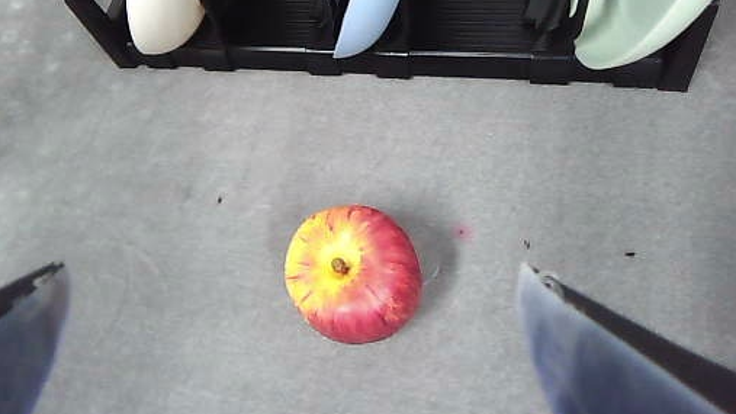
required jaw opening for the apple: 6.9 cm
